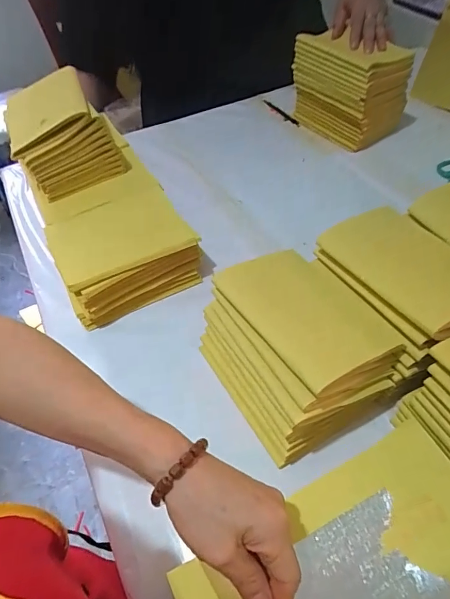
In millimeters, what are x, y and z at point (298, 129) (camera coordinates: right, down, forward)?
(140, -327, 778)

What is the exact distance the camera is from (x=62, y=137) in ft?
1.717

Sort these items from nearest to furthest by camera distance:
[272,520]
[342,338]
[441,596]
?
[272,520] → [441,596] → [342,338]

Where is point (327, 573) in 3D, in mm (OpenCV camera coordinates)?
(73, 196, 288)

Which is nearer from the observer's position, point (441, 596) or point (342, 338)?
point (441, 596)

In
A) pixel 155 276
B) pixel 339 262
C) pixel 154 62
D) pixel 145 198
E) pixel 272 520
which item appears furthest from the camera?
pixel 154 62

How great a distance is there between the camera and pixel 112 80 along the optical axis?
3.995ft

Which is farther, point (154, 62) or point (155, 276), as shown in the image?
point (154, 62)

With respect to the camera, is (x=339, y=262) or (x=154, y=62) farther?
(x=154, y=62)

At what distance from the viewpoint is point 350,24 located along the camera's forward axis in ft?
2.359

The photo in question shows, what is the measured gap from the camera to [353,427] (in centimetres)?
42.3

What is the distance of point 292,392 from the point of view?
343 mm

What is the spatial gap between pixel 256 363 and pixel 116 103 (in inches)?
48.32

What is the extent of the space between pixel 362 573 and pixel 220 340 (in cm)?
23.7

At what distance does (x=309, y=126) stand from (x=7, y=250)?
5.541 feet

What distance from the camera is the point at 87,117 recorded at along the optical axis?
0.521 metres

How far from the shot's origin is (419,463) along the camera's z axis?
32.5 cm

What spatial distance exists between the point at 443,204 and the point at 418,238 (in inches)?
2.69

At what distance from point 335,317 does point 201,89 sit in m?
1.181

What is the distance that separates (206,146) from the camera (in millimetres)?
716

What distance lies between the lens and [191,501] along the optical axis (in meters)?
0.244

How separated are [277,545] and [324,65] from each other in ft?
2.313

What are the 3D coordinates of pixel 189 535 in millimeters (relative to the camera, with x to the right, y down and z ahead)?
(-21, 140, 240)
